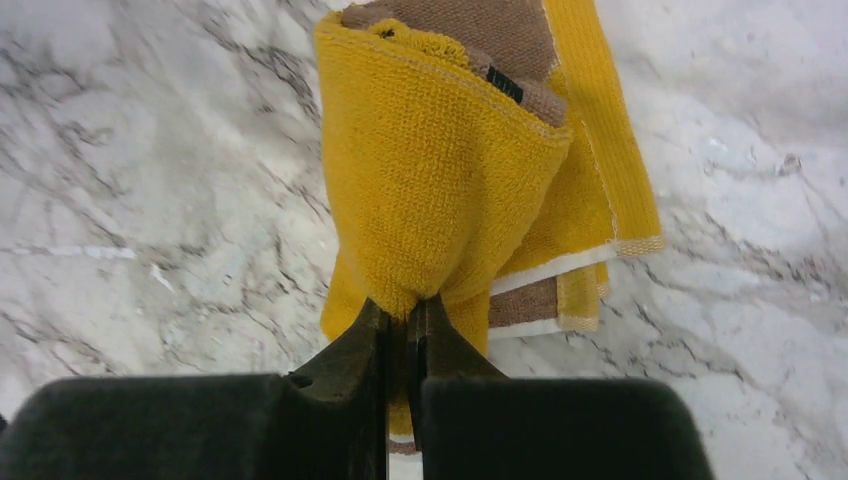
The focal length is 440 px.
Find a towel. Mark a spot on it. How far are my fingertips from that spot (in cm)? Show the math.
Where the fingertips would meet: pixel (407, 296), depth ≈ 14.9 cm
Towel: pixel (490, 197), depth ≈ 11.5 cm
Forward = object depth - fingertip depth = 11.5 - 14.9 = -3.4 cm
Right of the fingertips ≈ 2.4 cm
Down from the fingertips ≈ -3.0 cm
Straight-line distance = √(forward² + right² + down²) = √((-3.4)² + 2.4² + (-3.0)²) = 5.1 cm
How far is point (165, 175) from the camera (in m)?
0.218
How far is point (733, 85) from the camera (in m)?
0.153
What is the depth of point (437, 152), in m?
0.106
